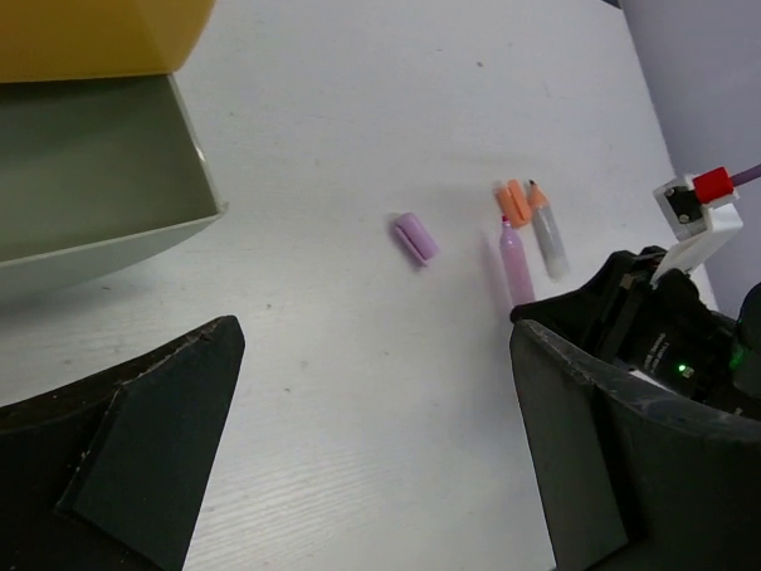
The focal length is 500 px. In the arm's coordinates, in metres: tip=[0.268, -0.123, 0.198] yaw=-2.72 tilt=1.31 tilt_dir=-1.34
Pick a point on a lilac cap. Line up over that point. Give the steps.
Lilac cap: at (410, 230)
Spot straight below the gripper: (204, 392)
Offset right in the picture ≈ 0.133 m
Offset up in the picture ≈ 0.133 m
Picture right, in the arm's axes = (cos(yaw), sin(yaw)) = (cos(-2.72), sin(-2.72)) = (-0.912, -0.409)
Picture up, in the arm's axes = (-sin(yaw), cos(yaw)) = (0.409, -0.912)
Move = offset right · picture right + offset up · picture up = 0.133 · (-0.912, -0.409) + 0.133 · (0.409, -0.912) = (-0.067, -0.176) m
Goal = tip + move = (0.268, -0.123) + (-0.067, -0.176) = (0.201, -0.299) m
Length of the move = √((-0.067)² + (-0.176)²) = 0.188 m
Already lined up (within 0.02 m)? 0.188 ≥ 0.02, so no
